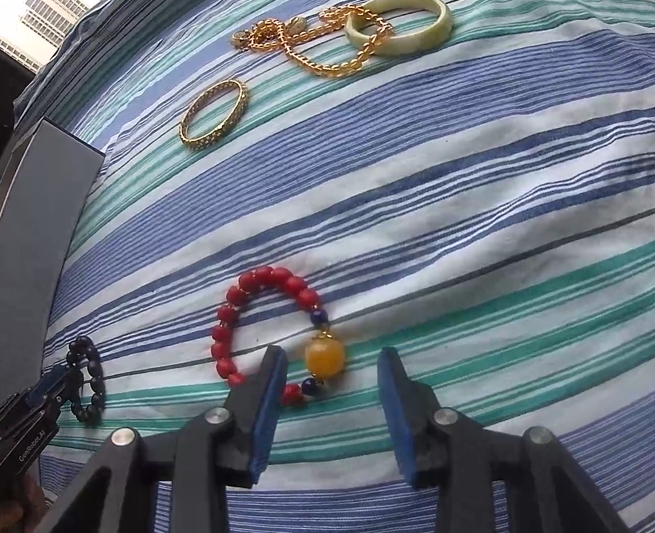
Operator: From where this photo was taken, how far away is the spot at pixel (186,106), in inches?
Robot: Roughly 9.9 in.
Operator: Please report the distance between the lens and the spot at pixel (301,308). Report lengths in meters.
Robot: Close to 0.150 m.
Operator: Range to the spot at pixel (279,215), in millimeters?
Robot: The depth is 170 mm.
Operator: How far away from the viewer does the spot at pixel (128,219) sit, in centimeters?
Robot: About 23.6 cm from the camera.
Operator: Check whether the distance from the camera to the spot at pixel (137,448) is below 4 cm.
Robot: nope
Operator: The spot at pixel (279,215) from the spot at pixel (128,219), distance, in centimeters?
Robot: Looks like 16.0 cm.
